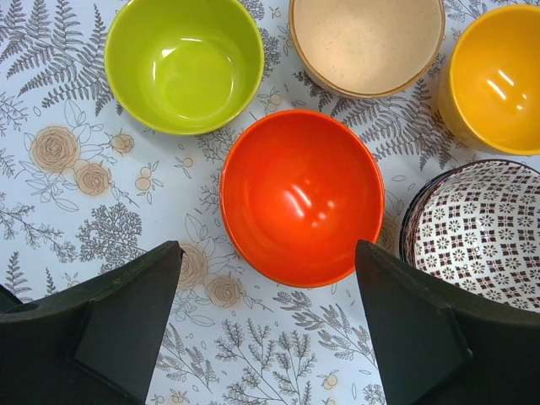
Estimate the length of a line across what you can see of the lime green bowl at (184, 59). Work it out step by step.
True span: about 11.1 cm
Edge pixels: (105, 67), (262, 67)
Span in pixels = 262 - 105 = 157 px
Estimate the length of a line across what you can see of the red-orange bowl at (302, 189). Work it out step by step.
True span: about 11.1 cm
Edge pixels: (250, 264), (351, 131)
Span in pixels = sqrt((351 - 250)^2 + (264 - 131)^2) = 167 px
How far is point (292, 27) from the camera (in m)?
0.225
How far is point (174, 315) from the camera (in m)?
0.278
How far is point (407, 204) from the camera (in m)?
0.290
